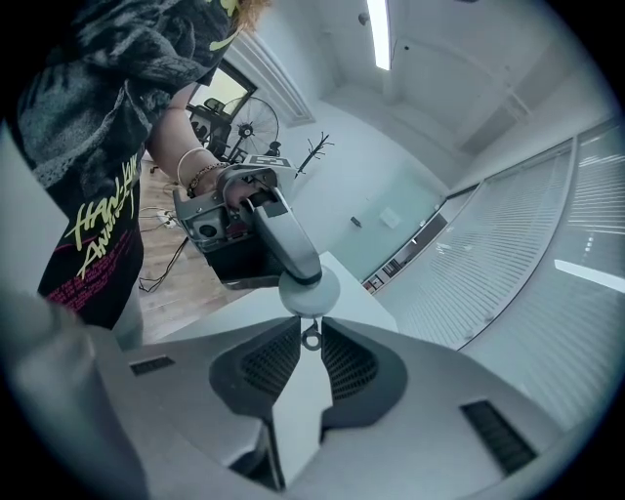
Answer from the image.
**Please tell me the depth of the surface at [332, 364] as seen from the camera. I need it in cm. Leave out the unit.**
8.7

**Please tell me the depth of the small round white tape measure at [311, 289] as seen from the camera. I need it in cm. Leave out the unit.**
11.7

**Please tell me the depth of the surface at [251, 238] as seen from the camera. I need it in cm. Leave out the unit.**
16.6

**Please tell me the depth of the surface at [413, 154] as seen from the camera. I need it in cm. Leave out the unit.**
185.8

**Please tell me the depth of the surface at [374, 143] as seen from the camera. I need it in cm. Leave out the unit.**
205.1

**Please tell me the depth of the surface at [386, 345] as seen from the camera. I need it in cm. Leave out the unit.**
6.0

